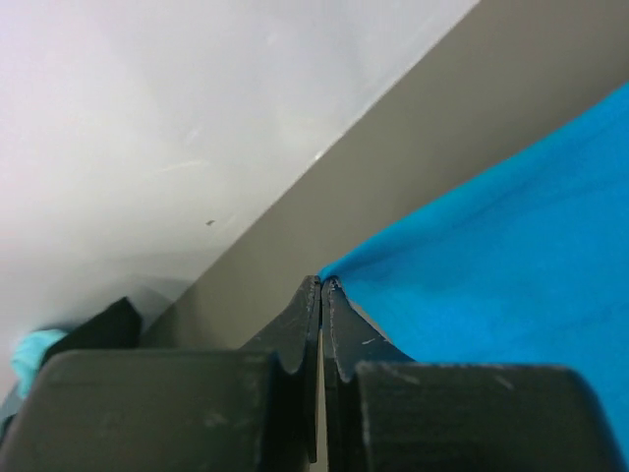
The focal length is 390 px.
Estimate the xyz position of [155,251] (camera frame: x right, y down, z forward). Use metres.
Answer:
(-0.123, 0.011, 0.288)

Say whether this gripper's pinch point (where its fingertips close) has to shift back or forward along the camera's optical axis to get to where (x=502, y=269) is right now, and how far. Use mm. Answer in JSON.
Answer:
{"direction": "forward", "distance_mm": 60}

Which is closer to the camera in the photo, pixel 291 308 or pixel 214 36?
pixel 291 308

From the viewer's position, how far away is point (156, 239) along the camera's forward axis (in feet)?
0.913

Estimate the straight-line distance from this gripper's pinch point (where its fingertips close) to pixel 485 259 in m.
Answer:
0.111

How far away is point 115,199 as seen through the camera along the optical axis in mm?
230

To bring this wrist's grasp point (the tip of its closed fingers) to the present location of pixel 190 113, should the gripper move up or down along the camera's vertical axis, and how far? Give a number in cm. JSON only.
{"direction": "up", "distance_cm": 8.6}

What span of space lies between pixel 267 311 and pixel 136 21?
20.2 cm

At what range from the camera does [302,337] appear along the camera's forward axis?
8.6 centimetres

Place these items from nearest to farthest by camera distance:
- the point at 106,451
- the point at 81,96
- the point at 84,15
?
the point at 106,451, the point at 84,15, the point at 81,96

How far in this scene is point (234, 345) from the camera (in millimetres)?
306

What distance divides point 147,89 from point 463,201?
17.5 cm

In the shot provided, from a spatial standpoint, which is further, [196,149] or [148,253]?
[148,253]

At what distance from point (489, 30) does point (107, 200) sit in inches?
9.92

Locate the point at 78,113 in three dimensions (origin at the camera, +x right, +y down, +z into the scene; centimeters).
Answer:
(-11.4, -5.8, 17.9)

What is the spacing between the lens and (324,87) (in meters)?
0.239

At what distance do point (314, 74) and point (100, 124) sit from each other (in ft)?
0.393

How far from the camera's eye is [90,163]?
0.203 metres

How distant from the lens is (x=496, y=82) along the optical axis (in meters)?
0.224

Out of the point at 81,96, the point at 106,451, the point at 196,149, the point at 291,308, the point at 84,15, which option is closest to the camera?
the point at 106,451

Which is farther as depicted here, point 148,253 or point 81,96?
point 148,253

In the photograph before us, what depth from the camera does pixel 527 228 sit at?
0.675 feet

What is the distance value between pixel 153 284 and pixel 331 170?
6.98 inches

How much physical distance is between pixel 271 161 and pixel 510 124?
15.3 centimetres

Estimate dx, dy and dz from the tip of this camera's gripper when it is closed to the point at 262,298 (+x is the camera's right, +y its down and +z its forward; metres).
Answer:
(-0.045, 0.029, 0.148)

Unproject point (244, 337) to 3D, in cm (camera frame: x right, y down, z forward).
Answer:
(-5.9, 7.9, 30.2)

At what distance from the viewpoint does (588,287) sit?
0.628 ft
